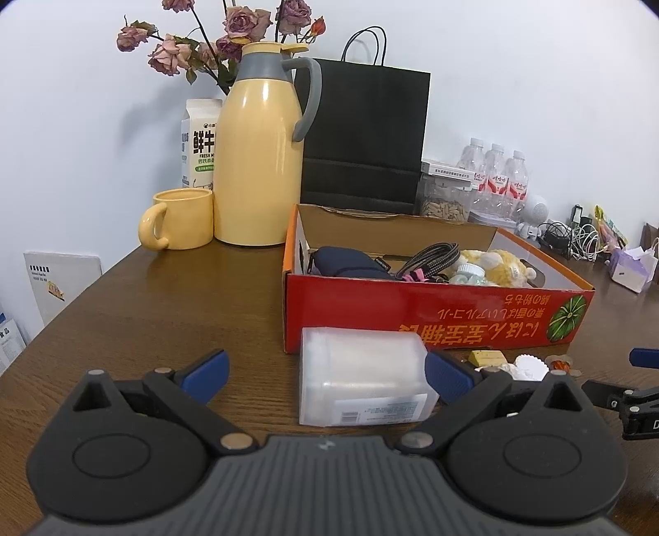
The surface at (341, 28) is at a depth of 51.4 cm.
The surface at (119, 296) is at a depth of 28.6 cm.
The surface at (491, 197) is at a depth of 62.7 cm.
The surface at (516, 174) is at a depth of 61.9 cm.
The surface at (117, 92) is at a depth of 54.0 cm.
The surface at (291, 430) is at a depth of 17.2 cm.
